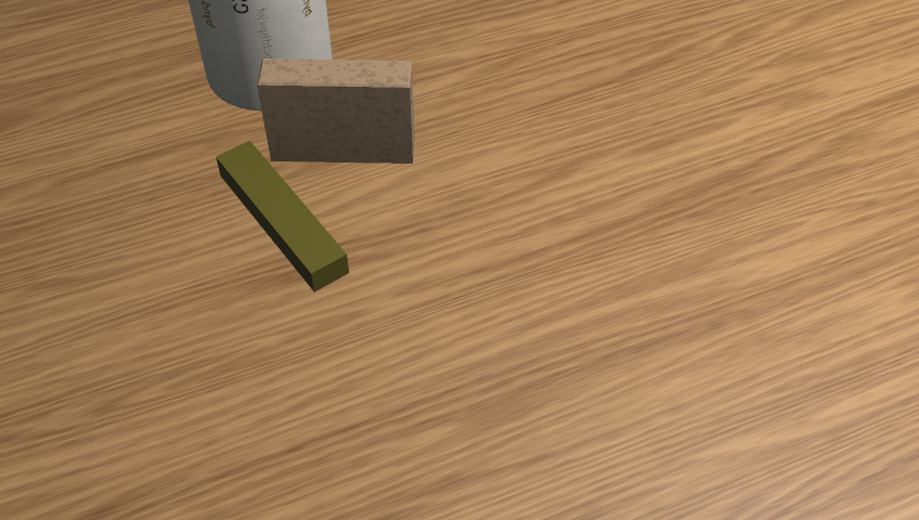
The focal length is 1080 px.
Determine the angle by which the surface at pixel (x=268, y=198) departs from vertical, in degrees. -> 90
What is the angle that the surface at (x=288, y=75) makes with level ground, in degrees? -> 0
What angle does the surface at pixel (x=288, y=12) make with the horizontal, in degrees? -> 90
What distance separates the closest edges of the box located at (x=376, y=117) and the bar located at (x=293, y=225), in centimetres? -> 0.5
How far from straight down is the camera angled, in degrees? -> 38
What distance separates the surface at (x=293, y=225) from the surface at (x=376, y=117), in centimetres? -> 5.3
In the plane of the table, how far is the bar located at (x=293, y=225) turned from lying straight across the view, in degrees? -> 54
